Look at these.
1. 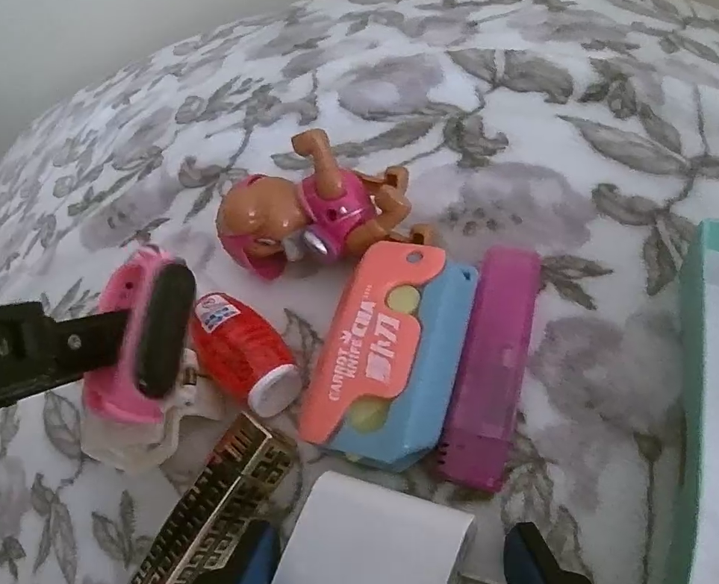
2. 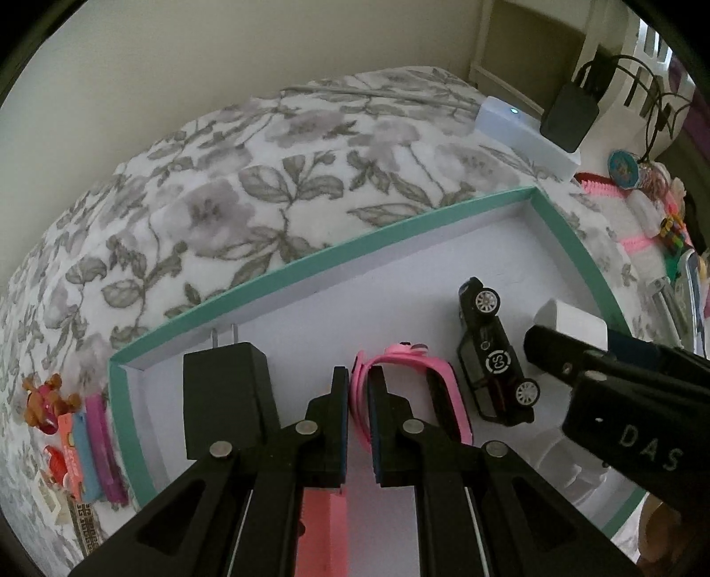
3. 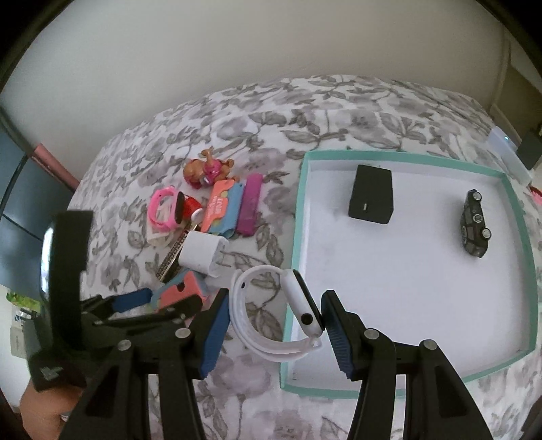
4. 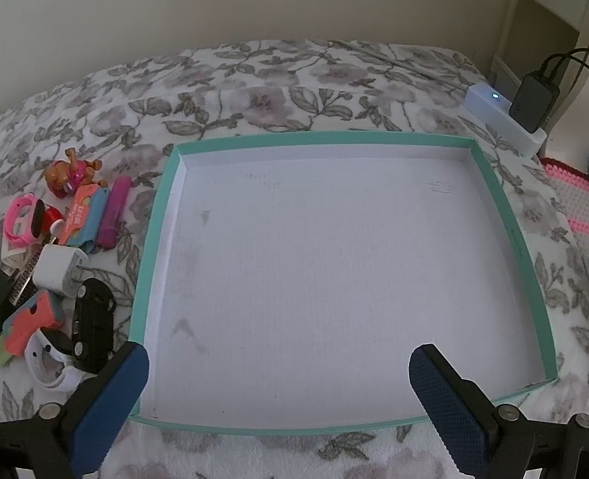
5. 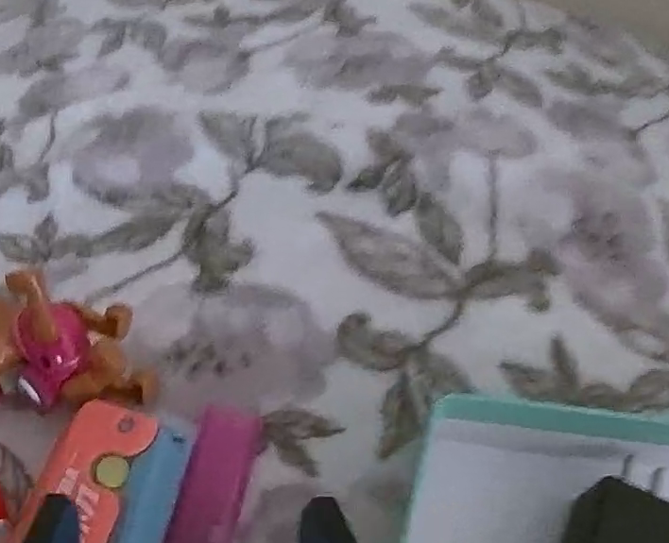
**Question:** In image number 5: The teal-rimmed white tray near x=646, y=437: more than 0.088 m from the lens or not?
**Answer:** Yes

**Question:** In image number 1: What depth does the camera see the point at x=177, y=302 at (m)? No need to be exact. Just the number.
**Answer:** 0.13

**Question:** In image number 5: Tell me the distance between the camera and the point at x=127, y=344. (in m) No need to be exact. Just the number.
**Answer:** 0.20

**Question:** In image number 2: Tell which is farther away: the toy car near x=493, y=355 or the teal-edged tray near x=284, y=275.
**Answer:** teal-edged tray

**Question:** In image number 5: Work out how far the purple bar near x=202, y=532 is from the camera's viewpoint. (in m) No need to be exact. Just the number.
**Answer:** 0.16

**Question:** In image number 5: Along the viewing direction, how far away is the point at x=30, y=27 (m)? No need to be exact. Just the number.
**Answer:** 0.34

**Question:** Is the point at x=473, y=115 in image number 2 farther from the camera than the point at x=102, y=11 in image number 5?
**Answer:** No

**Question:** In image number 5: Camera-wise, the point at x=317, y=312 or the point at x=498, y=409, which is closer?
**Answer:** point at x=498, y=409

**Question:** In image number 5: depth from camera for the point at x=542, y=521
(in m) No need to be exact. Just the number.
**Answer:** 0.16

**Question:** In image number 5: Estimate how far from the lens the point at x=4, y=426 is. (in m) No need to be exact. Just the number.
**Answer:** 0.18

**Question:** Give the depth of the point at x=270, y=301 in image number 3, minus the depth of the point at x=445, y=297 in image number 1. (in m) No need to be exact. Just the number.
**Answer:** 0.05

